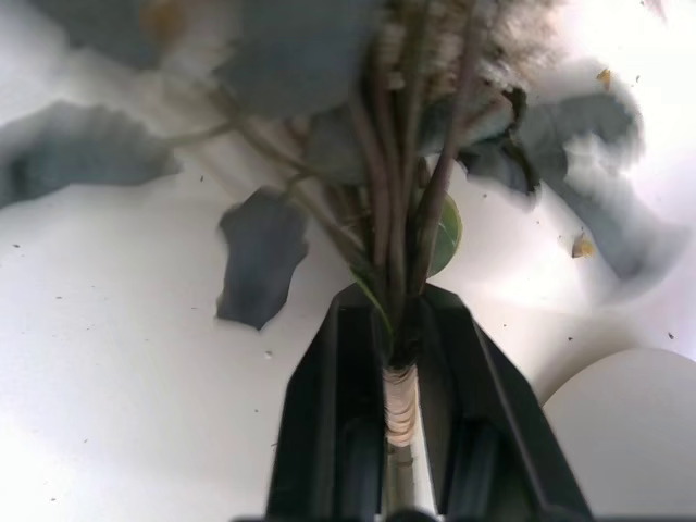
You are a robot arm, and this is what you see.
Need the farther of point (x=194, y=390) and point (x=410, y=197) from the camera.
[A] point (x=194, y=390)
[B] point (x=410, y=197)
A
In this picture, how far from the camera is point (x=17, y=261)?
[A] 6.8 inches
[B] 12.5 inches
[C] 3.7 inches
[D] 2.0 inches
C
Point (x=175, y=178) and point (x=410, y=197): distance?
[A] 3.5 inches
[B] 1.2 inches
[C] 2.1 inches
C
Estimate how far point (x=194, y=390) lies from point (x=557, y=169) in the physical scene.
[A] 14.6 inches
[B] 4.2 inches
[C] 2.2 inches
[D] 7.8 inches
B
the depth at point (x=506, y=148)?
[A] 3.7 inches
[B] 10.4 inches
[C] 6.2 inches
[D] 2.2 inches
A
